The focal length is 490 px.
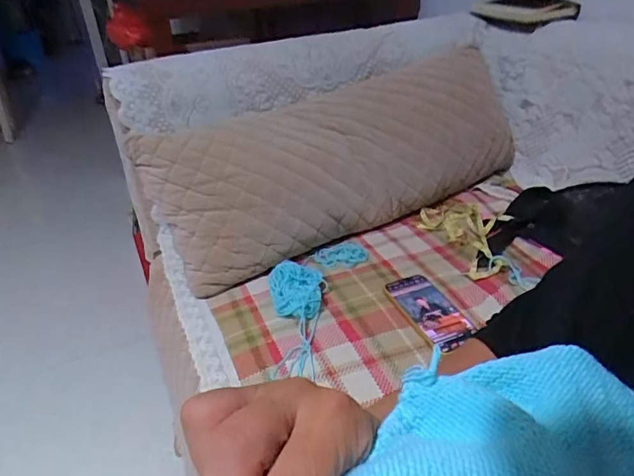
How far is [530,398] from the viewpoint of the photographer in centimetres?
22.3

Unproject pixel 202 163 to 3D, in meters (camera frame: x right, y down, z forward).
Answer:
(-0.177, -0.115, 0.760)

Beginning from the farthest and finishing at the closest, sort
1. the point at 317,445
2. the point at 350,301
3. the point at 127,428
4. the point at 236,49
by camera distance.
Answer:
the point at 127,428 > the point at 236,49 > the point at 350,301 > the point at 317,445

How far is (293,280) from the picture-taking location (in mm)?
753

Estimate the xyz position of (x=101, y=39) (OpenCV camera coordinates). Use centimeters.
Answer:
(-101.7, -93.4, 232.5)

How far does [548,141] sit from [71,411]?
1189 millimetres

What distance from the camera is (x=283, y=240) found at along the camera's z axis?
808mm

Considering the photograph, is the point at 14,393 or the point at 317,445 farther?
the point at 14,393

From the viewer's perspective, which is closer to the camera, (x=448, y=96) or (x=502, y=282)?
(x=502, y=282)

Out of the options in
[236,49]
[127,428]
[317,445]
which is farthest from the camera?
[127,428]

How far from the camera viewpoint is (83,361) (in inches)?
48.37

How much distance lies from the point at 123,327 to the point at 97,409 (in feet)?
0.850

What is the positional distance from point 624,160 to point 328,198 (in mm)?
573

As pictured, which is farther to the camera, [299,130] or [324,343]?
[299,130]

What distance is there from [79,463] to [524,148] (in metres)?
1.159

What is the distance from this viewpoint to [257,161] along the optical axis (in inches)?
31.65

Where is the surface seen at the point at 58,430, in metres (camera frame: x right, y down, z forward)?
(-0.541, 0.403, 1.034)

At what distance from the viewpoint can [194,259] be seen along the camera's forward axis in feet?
2.500

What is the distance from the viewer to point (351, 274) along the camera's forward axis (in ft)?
2.692

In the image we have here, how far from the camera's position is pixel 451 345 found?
667 millimetres

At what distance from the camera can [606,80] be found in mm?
935

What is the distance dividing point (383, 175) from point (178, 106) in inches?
16.03

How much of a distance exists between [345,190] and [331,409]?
28.31 inches
